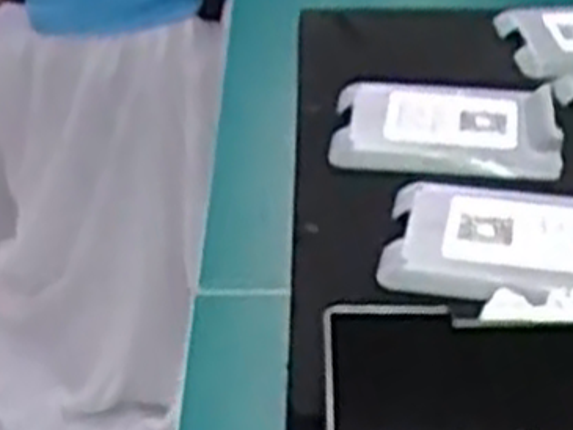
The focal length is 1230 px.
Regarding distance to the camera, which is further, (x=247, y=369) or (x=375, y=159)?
(x=375, y=159)

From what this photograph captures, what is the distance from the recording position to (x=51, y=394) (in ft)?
5.258

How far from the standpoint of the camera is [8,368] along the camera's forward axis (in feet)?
5.442

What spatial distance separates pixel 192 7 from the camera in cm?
127.3

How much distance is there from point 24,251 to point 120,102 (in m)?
0.386

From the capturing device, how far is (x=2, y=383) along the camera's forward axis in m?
1.651

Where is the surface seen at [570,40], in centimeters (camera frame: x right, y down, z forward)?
(15.2, -9.3, 65.8)

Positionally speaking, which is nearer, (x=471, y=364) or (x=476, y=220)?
(x=471, y=364)

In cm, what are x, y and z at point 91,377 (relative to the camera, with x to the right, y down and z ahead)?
(-25.1, 21.0, 158.6)

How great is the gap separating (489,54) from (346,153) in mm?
137

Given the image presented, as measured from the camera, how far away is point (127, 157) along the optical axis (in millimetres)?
1517

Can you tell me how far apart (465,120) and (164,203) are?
39.00 inches

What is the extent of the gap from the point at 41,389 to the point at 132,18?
569 mm

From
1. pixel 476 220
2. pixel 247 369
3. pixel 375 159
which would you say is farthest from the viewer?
pixel 375 159

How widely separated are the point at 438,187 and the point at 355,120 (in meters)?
0.085

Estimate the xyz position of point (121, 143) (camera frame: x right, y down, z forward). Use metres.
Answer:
(-0.198, -0.085, 1.500)

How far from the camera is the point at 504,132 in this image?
1.861 ft

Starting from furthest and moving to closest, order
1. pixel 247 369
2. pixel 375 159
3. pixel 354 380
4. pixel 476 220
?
pixel 375 159 > pixel 476 220 > pixel 247 369 > pixel 354 380

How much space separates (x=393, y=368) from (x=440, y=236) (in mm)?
117

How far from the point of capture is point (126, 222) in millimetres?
1593

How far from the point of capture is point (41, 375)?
1618 mm

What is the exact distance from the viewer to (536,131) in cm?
55.0
